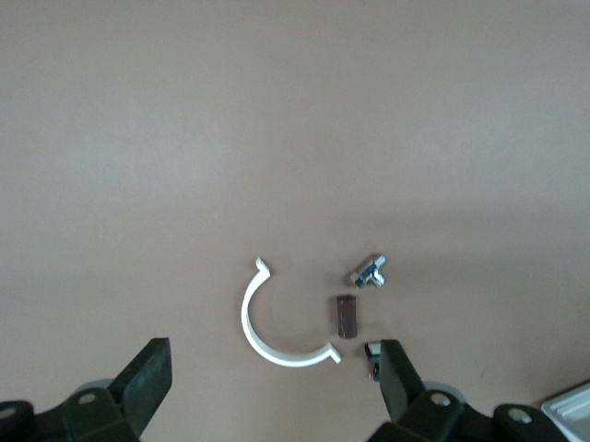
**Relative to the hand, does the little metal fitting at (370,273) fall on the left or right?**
Looks like right.

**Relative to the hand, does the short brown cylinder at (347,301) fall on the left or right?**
Looks like right.

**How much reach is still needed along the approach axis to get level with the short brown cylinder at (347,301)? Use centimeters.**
37.1 cm along the approach axis.

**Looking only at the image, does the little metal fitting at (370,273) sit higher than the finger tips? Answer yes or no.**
Yes.

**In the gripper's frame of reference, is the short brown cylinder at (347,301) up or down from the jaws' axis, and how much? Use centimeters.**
It's 8.7 cm down in the gripper's frame.

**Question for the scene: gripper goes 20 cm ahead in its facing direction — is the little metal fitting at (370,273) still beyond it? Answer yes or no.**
yes

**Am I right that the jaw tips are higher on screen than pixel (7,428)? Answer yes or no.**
Yes.

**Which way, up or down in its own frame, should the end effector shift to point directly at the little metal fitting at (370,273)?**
You'd move down.

